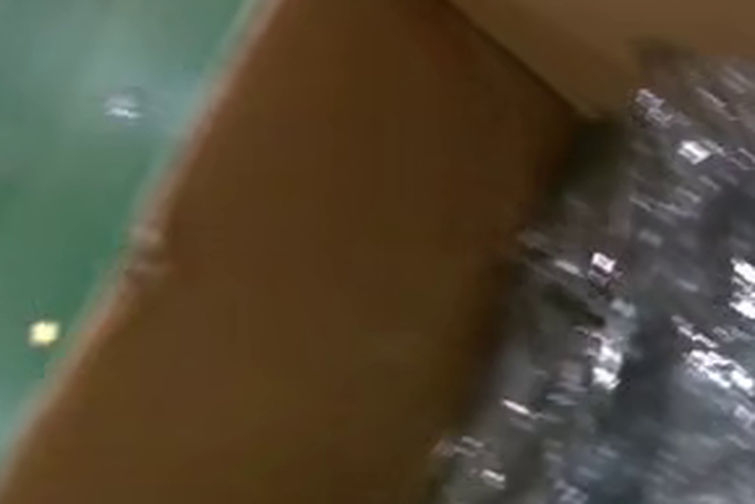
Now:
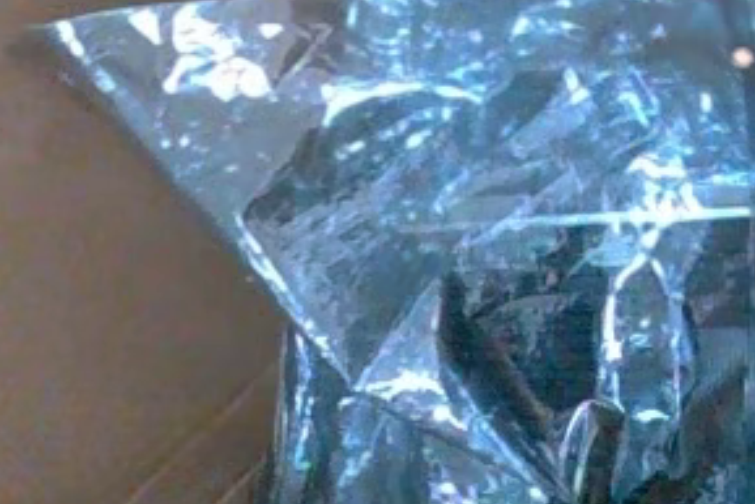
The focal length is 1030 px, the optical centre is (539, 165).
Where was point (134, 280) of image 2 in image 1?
[297, 403]
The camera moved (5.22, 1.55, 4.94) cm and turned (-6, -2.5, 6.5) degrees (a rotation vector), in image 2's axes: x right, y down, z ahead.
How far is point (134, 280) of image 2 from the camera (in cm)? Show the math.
Same point in image 1: (297, 403)
Lens distortion: small
Corrected for the turn = (297, 403) rotated by (6, 2.5, -6.5) degrees = (370, 313)
Disparity in x = 370 - 134 = 236 px
Pixels from centre = 370 - 539 = -169 px
Depth = (focal length * move right - pixels from centre * move ahead) / disparity = (1030 * 5.22 - (-169) * 4.94) / 236 = (5376.6 - (-834.86)) / 236 = 6211.46 / 236 = 26.3 cm
